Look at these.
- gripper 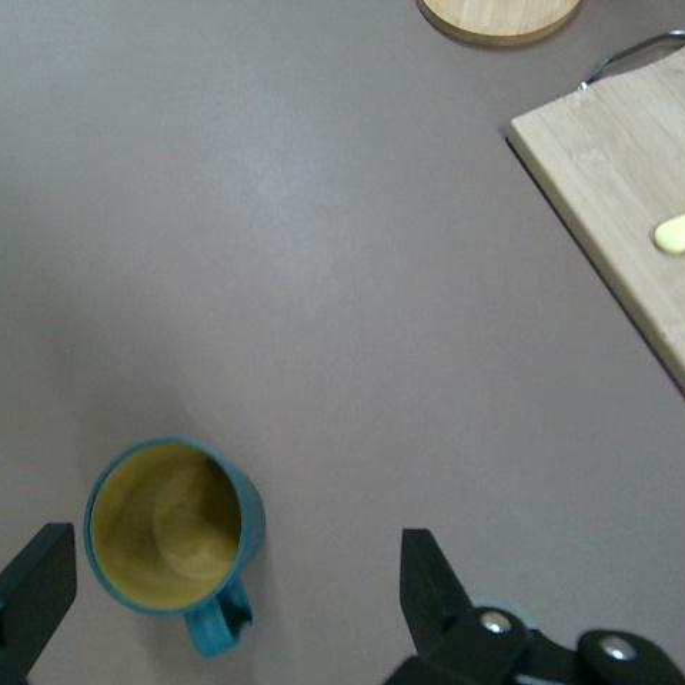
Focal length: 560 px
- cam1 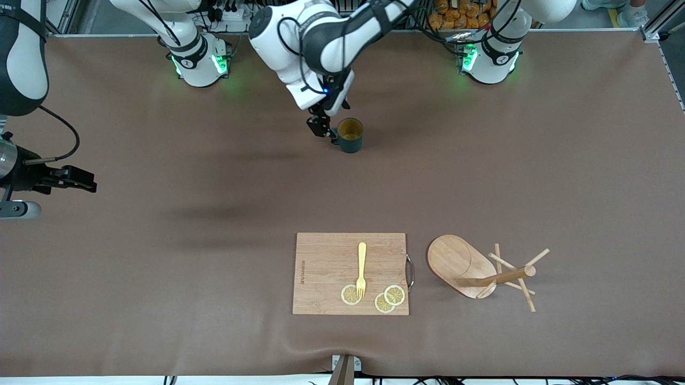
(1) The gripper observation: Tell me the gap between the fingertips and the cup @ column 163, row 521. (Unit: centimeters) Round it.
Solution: 21 cm
